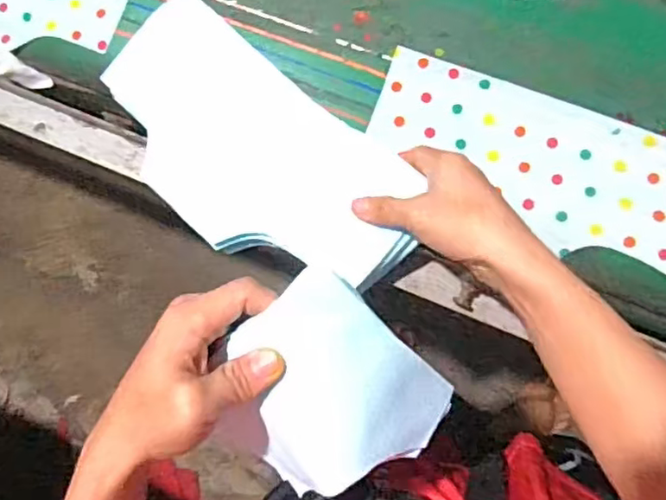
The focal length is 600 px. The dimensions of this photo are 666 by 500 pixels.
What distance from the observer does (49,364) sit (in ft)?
4.769

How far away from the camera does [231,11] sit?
540 millimetres

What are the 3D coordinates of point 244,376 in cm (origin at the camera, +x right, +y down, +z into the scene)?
(-5.0, 6.8, 33.2)

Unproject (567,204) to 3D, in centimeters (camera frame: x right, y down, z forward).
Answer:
(19.6, -4.0, 53.8)

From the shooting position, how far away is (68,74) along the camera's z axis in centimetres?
55.8

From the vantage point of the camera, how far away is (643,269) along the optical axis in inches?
21.05

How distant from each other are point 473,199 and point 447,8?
21.7 cm

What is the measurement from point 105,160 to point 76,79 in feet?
0.290

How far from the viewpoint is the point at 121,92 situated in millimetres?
528

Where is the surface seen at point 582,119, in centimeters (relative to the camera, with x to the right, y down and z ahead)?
(21.0, -11.3, 53.7)

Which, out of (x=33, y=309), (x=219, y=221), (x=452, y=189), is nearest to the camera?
(x=452, y=189)

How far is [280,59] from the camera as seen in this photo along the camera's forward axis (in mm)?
539

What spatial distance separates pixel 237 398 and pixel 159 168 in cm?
25.2

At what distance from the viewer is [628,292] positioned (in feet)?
1.768

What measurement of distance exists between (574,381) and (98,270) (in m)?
1.262

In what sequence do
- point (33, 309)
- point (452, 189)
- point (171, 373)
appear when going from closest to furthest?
point (171, 373) < point (452, 189) < point (33, 309)

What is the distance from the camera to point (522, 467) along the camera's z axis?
0.600m

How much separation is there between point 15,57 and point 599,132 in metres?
0.546

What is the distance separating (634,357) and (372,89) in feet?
0.965

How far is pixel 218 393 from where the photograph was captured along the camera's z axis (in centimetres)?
31.6

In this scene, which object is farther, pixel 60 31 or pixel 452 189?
pixel 60 31

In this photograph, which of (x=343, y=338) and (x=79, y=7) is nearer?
(x=343, y=338)

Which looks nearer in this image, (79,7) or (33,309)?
(79,7)
